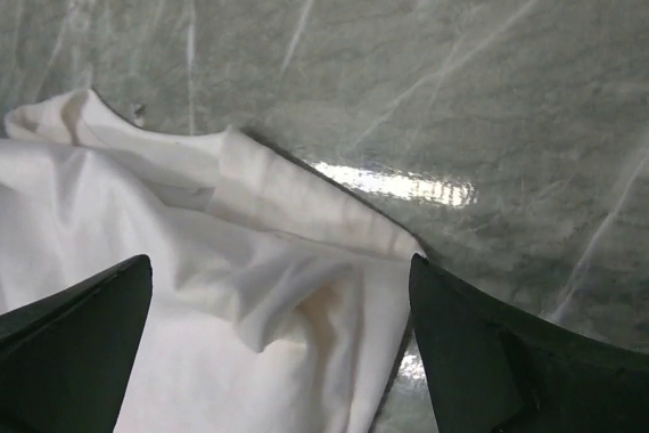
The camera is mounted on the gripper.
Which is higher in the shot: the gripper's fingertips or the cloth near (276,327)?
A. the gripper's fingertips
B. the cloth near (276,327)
A
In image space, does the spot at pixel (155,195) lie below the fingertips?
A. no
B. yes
A
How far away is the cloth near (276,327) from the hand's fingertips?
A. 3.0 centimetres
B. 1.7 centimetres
A
